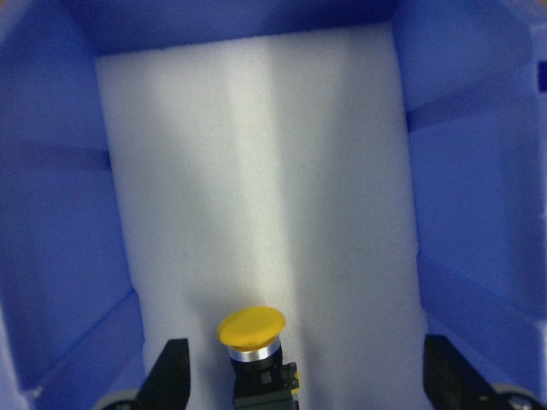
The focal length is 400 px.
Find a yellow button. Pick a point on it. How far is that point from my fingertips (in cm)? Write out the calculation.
Where the fingertips would meet: pixel (304, 348), depth ≈ 16.0 cm
Yellow button: pixel (250, 329), depth ≈ 21.6 cm
Forward = object depth - fingertip depth = 21.6 - 16.0 = 5.6 cm
Right of the fingertips ≈ -2.5 cm
Down from the fingertips ≈ 1.0 cm
Total distance = √(forward² + right² + down²) = √(5.6² + (-2.5)² + 1.0²) = 6.2 cm
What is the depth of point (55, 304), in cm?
15.3
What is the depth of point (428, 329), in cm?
24.0
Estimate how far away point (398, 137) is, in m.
0.232
